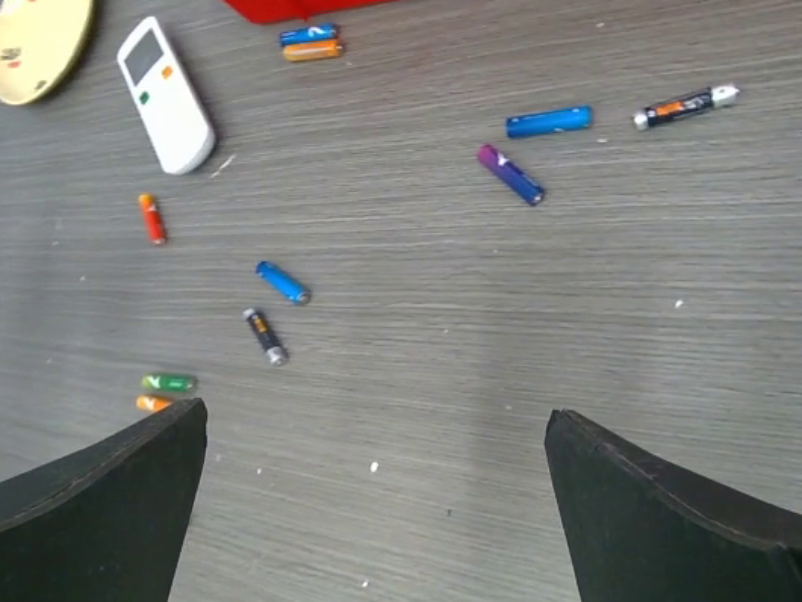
the blue battery @ (562,120) left/right from fingers = right by 9.0 centimetres
the white remote control lateral side = left
